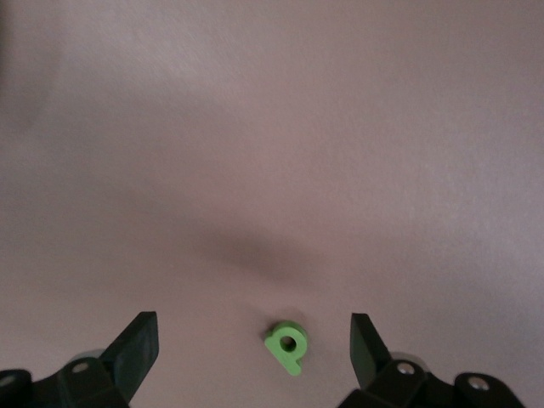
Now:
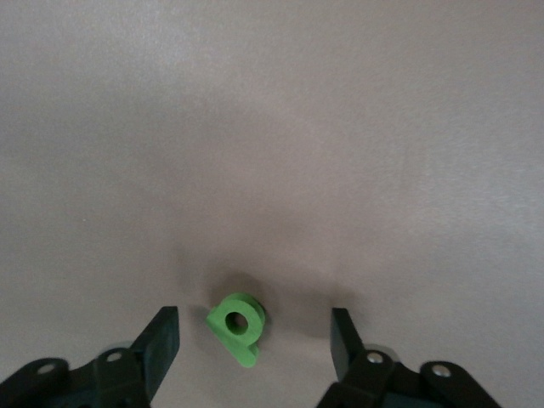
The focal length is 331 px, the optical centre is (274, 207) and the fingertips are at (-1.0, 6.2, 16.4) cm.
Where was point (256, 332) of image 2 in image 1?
[302, 350]
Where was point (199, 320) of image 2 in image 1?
[258, 341]
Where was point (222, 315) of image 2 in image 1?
[277, 339]
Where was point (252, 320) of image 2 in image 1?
[300, 341]
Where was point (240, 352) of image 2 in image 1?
[289, 364]
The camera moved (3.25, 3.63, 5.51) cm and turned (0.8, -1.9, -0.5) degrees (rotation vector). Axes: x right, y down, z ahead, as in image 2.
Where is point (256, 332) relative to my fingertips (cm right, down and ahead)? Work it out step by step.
In image 1: (302, 350)
Lens distortion: small
Corrected for the turn = (302, 350) rotated by (-0.8, 1.9, 0.5) degrees = (312, 356)
Disparity in x = 312 - 256 = 56 px
Pixels from centre = 312 - 274 = 38 px
Depth = (focal length * move right - pixels from centre * move ahead) / disparity = (331 * 3.25 - 38 * 5.51) / 56 = (1075.75 - 209.38) / 56 = 866.37 / 56 = 15.5 cm
Right of the camera = (x - centre x) * depth / focal length = (256 - 274) * 15.5 / 331 = -0.8 cm
Down from the camera = (y - centre y) * depth / focal length = (332 - 207) * 15.5 / 331 = 5.9 cm
From the fingertips = (right, down, depth) - fingertips = (-0.8, 5.9, 15.5) - (-1.0, 6.2, 16.4) = (0.2, -0.3, -0.9) cm
If I closed now, would that point be between the fingertips? yes
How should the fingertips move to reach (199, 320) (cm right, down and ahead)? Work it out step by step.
In image 1: (258, 341)
Lens distortion: small
Corrected for the turn = (258, 341) rotated by (-0.8, 1.9, 0.5) degrees = (268, 346)
Disparity in x = 268 - 199 = 69 px
Pixels from centre = 268 - 274 = -6 px
Depth = (focal length * move right - pixels from centre * move ahead) / disparity = (331 * 3.25 - (-6) * 5.51) / 69 = (1075.75 - (-33.06)) / 69 = 1108.81 / 69 = 16.1 cm
Right of the camera = (x - centre x) * depth / focal length = (199 - 274) * 16.1 / 331 = -3.6 cm
Down from the camera = (y - centre y) * depth / focal length = (320 - 207) * 16.1 / 331 = 5.5 cm
From the fingertips = (right, down, depth) - fingertips = (-3.6, 5.5, 16.1) - (-1.0, 6.2, 16.4) = (-2.6, -0.7, -0.3) cm
If I closed now, would that point be between the fingertips? maybe
